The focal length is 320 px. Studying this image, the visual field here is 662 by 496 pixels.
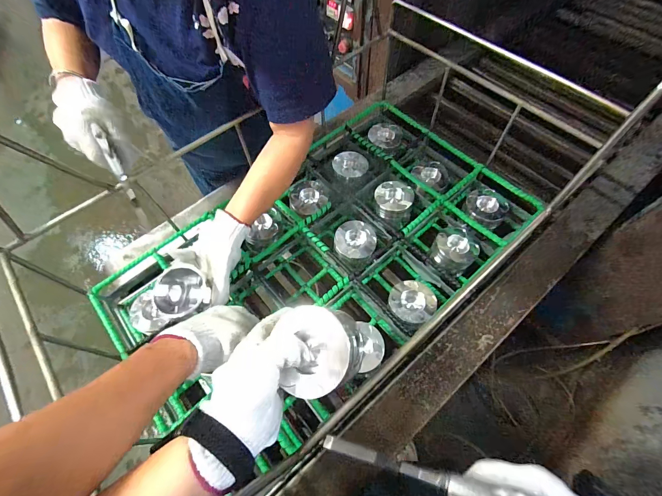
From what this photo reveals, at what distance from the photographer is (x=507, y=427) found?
1.123m

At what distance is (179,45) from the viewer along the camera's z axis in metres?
0.473

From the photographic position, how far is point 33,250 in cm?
155.6

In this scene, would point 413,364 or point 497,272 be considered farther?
point 497,272

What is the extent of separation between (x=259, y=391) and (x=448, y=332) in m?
0.431

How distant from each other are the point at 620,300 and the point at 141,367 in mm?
1092

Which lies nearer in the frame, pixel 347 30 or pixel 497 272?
pixel 497 272

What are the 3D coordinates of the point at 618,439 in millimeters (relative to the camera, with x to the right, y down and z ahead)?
(841, 561, 929)

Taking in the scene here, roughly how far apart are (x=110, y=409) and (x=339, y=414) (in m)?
0.214

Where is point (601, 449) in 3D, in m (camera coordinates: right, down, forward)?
(0.806, 0.599, 0.945)

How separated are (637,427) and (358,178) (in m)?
1.075

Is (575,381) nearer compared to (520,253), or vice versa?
(520,253)

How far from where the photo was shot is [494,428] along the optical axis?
1.141 meters

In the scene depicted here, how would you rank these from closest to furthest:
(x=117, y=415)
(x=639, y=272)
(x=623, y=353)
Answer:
(x=117, y=415)
(x=639, y=272)
(x=623, y=353)

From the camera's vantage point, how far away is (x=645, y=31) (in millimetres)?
1053

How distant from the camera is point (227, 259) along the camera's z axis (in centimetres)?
54.0

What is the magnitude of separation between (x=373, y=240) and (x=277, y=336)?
373mm

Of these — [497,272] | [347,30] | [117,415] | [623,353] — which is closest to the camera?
[117,415]

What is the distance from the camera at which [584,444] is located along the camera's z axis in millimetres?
1014

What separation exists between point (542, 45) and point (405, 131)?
0.888m

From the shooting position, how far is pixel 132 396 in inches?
11.09

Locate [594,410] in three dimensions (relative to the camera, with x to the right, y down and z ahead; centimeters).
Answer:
(93.7, 57.9, 113.1)

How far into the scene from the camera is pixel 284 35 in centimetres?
48.6
